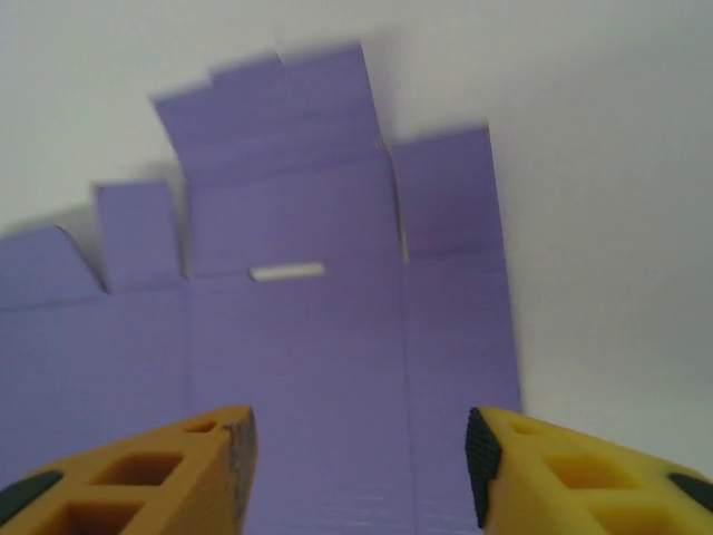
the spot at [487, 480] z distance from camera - 81 millimeters
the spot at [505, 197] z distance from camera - 162 millimeters
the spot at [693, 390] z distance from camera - 136 millimeters
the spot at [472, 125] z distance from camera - 170 millimeters
